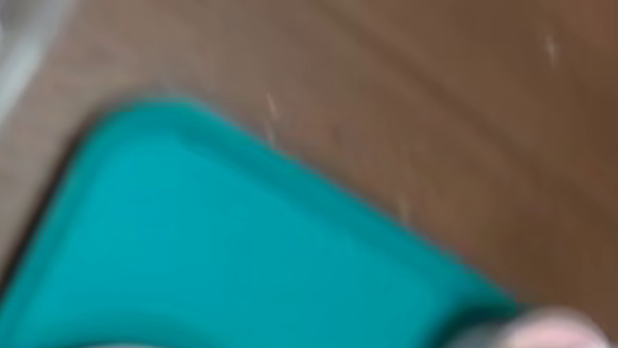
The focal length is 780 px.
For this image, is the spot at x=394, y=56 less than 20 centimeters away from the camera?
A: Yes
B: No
B: No

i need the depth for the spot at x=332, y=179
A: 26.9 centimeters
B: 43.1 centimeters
B: 43.1 centimeters

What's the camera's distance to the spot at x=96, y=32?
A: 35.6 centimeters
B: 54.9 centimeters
A: 35.6 centimeters

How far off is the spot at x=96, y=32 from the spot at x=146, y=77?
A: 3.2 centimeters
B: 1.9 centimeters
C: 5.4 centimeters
A: 3.2 centimeters

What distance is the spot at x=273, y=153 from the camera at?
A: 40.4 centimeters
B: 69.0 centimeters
A: 40.4 centimeters

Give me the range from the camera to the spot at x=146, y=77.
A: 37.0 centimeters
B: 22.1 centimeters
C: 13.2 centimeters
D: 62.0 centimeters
A: 37.0 centimeters

